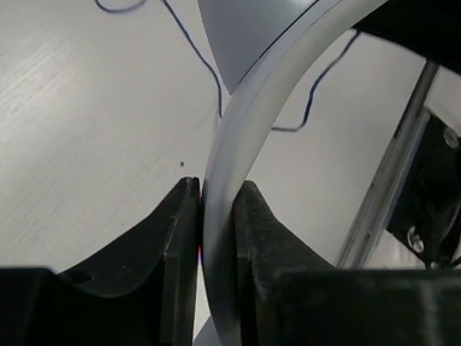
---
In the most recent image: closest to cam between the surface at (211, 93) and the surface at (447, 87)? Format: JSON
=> {"result": "surface at (211, 93)"}
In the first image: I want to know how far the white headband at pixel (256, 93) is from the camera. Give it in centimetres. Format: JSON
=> {"result_cm": 12.0}
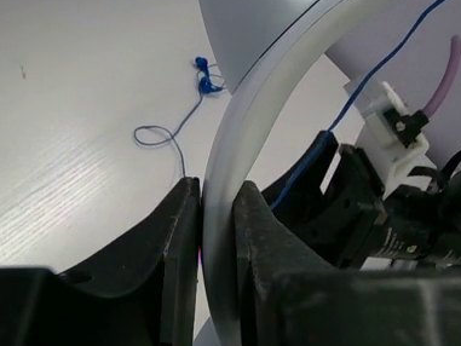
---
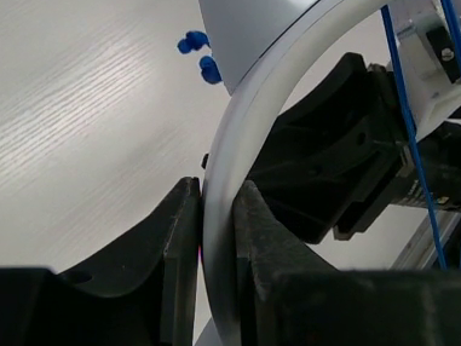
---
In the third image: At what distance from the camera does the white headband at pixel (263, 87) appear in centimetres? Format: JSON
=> {"result_cm": 12.0}
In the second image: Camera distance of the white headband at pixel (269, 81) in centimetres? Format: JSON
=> {"result_cm": 12.1}
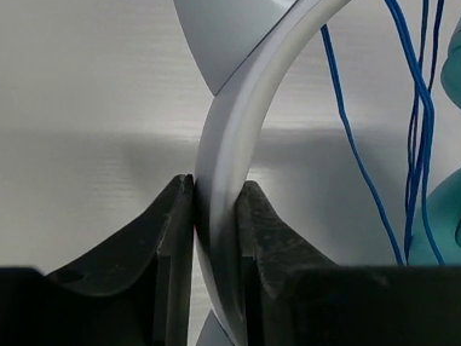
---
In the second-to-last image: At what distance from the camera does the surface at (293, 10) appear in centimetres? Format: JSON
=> {"result_cm": 12.1}
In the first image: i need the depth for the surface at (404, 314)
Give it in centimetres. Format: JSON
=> {"result_cm": 3.3}
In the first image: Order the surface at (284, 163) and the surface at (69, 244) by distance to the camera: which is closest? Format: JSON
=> {"result": "surface at (69, 244)"}
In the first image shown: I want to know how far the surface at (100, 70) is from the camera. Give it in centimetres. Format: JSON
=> {"result_cm": 43.5}
